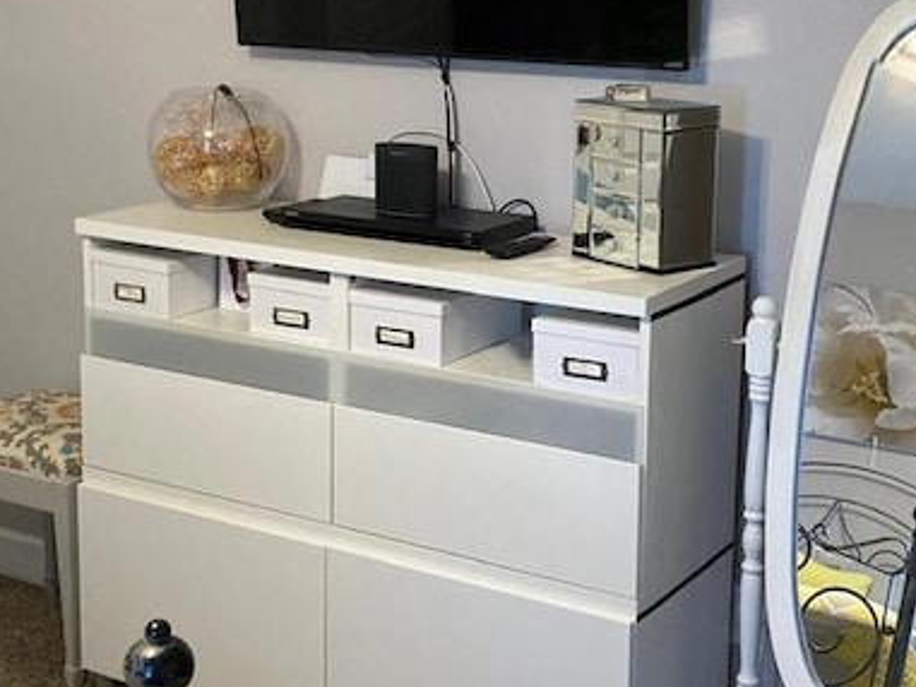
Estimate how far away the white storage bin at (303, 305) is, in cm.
315.6
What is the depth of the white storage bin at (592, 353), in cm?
286.1
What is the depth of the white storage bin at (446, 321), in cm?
304.3
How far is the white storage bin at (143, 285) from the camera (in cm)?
334.4
